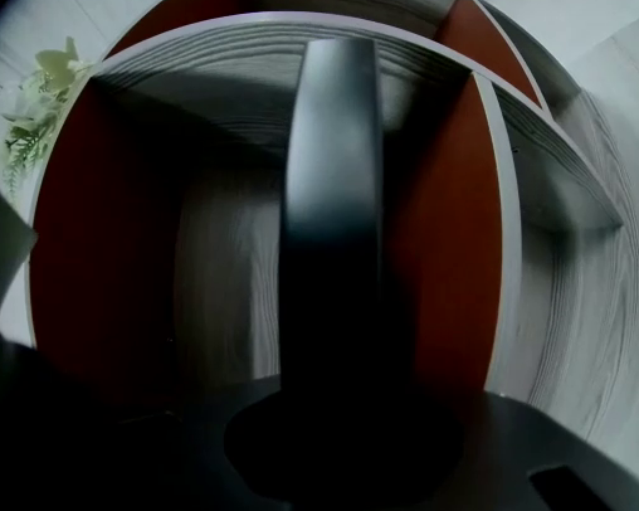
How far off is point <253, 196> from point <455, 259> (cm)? 17.2
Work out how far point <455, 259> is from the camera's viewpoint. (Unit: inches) 2.7
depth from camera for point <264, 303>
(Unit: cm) 17.1
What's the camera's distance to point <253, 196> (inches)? 6.9
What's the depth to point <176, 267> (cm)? 17.3
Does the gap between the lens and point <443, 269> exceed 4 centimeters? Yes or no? Yes.
